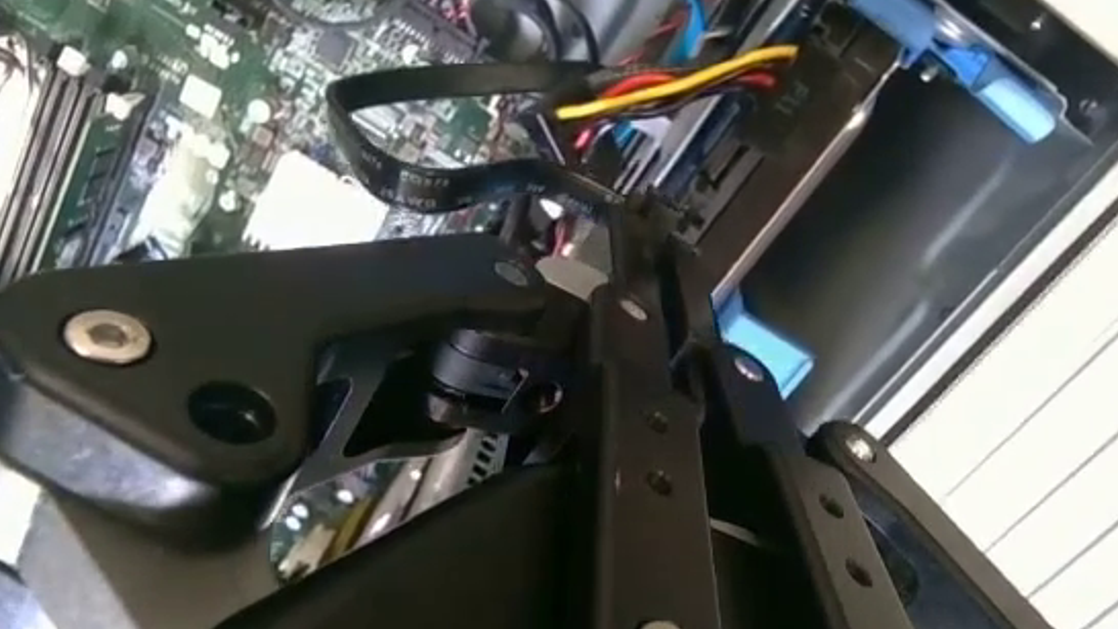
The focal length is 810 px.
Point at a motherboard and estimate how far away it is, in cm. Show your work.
Position in the image: (152, 128)
Edges: (3, 59), (463, 59)
Span in pixels = 463 - 3 = 460 px
Real span ≈ 17.8 cm
Depth = focal length * real span / span in pixels = 810 * 17.8 / 460 = 31.3 cm
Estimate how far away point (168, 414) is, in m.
0.065
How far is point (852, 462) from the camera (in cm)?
10.8
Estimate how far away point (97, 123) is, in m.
0.290
